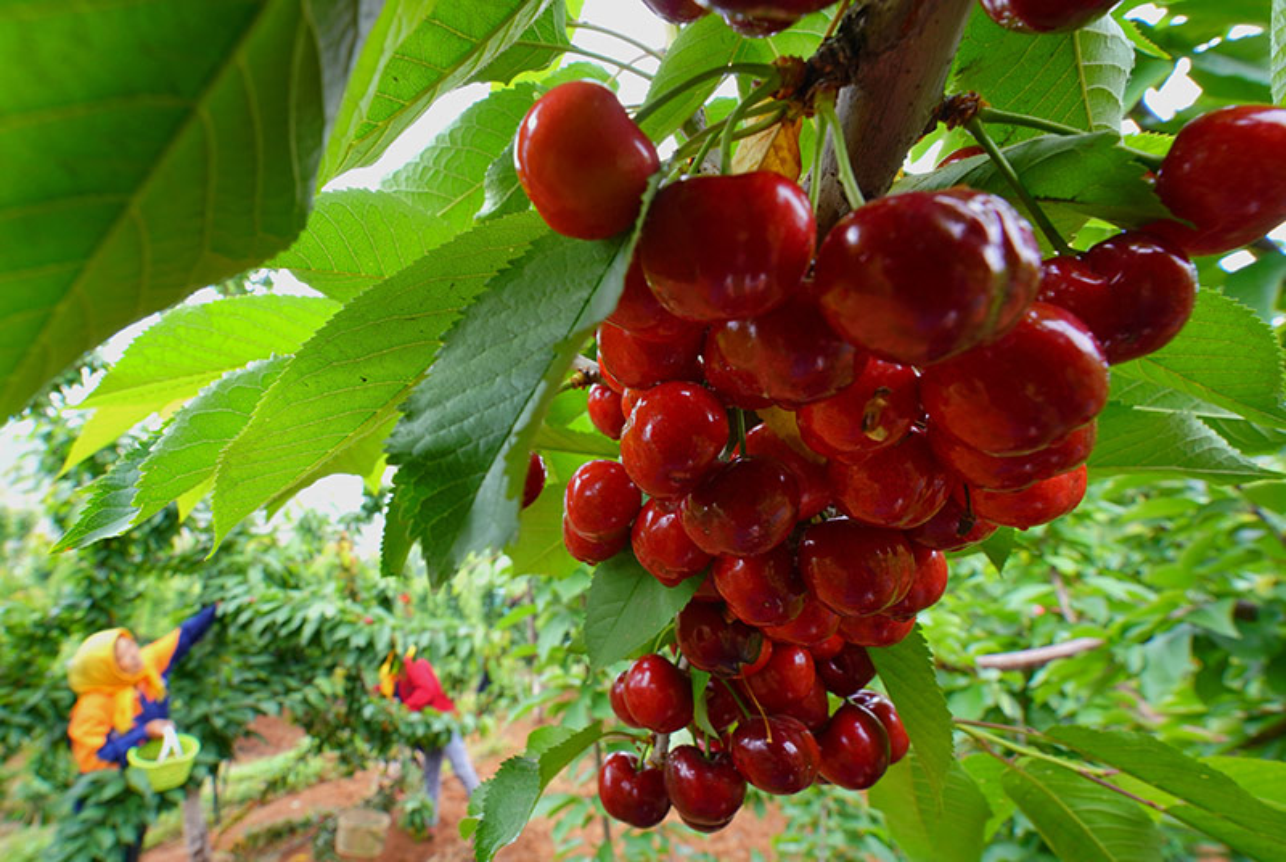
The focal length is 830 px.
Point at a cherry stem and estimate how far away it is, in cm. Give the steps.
Location: (701, 79)
Edges: (634, 116), (765, 63)
Span in the image = √((765 − 634)² + (116 − 63)²) = 141 px
True span ≈ 2.1 cm
Depth = focal length × true span ÷ span in the image = 830 × 2.1 ÷ 141 = 12.4 cm
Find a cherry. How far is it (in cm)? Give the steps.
Location: (928, 274)
Edges: (820, 293), (1039, 253)
Span in the image = √((1039 − 820)² + (293 − 253)²) = 223 px
True span ≈ 2.7 cm
Depth = focal length × true span ÷ span in the image = 830 × 2.7 ÷ 223 = 10.0 cm
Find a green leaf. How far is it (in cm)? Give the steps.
Location: (359, 367)
Edges: (214, 512), (536, 216)
Span in the image = √((536 − 214)² + (512 − 216)²) = 437 px
True span ≈ 8.0 cm
Depth = focal length × true span ÷ span in the image = 830 × 8.0 ÷ 437 = 15.2 cm
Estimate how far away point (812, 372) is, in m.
0.12
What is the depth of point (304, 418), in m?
0.15
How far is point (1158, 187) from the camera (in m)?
0.13
